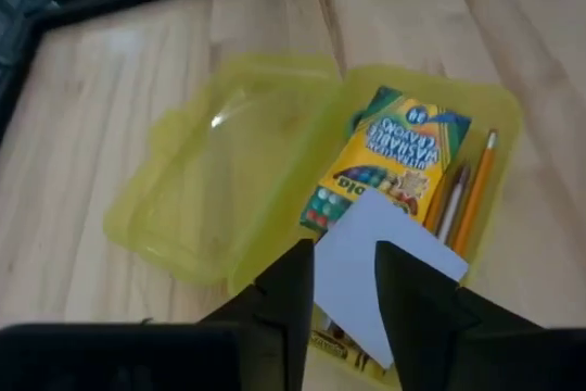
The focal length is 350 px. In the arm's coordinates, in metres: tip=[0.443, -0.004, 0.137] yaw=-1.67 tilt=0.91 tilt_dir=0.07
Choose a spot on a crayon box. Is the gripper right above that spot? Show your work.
Crayon box: at (397, 152)
Spot straight below the gripper: (382, 340)
Gap right in the image ~ 0.025 m
Gap up in the image ~ 0.117 m
Image right, in the arm's axes = (cos(yaw), sin(yaw)) = (cos(-1.67), sin(-1.67)) = (-0.099, -0.995)
Image up, in the arm's axes = (-sin(yaw), cos(yaw)) = (0.995, -0.099)
Move = gap right * image right + gap up * image up = 0.025 * (-0.099, -0.995) + 0.117 * (0.995, -0.099) = (0.114, -0.036) m
Goal = tip + move = (0.443, -0.004) + (0.114, -0.036) = (0.557, -0.040) m
Distance to move = sqrt(0.114**2 + (-0.036)**2) = 0.120 m
Lined up (within 0.02 m)? 0.120 >= 0.02, so no
